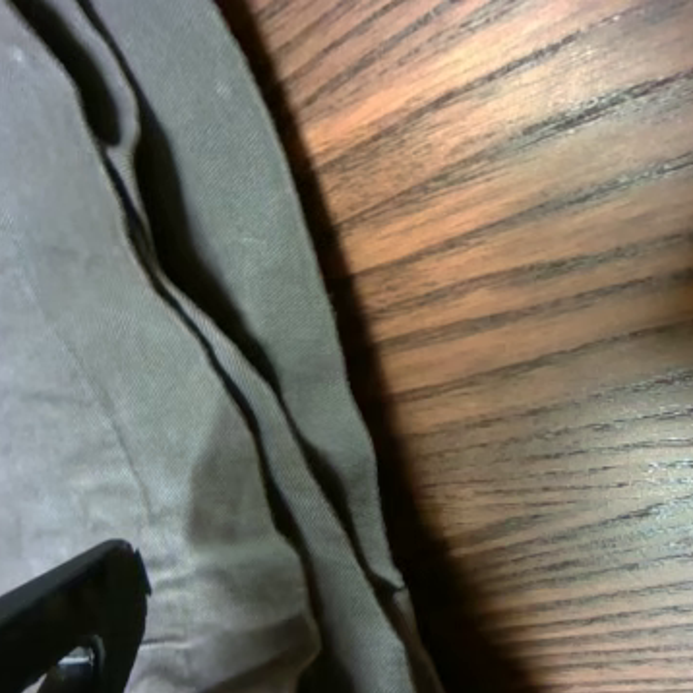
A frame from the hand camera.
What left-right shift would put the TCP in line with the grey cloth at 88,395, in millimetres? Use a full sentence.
With respect to the gripper tips, the lateral displacement of the grey cloth at 88,395 is 74 mm to the left.
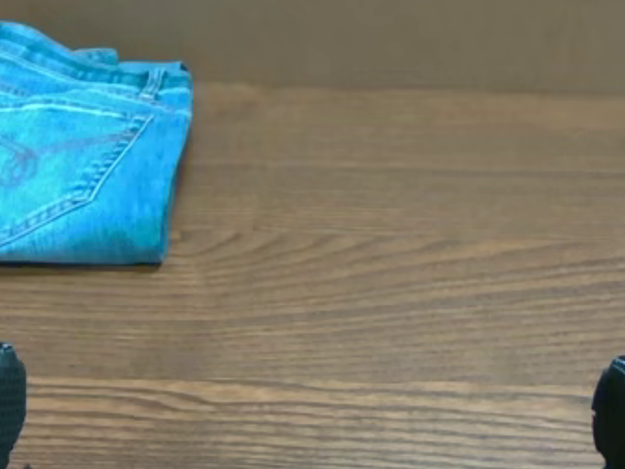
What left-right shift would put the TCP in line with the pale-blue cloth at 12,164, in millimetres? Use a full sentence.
With respect to the gripper tips, the lateral displacement of the pale-blue cloth at 12,164 is 200 mm to the left.
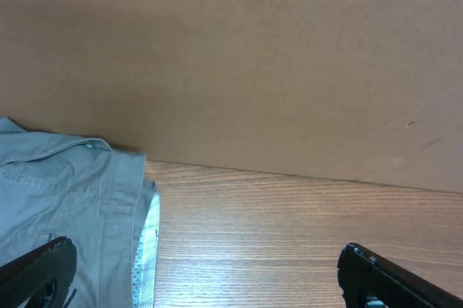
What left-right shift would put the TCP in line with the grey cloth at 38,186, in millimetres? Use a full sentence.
With respect to the gripper tips, the lateral displacement of the grey cloth at 38,186 is 224 mm to the left.
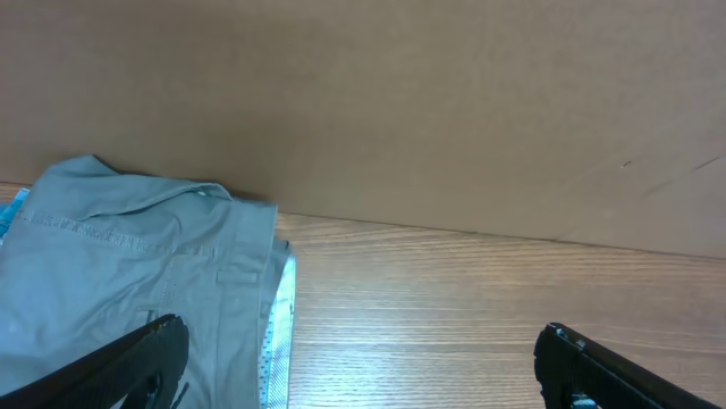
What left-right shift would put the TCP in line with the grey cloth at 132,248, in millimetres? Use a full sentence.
With respect to the gripper tips, the lateral displacement of the grey cloth at 132,248 is 228 mm to the left.
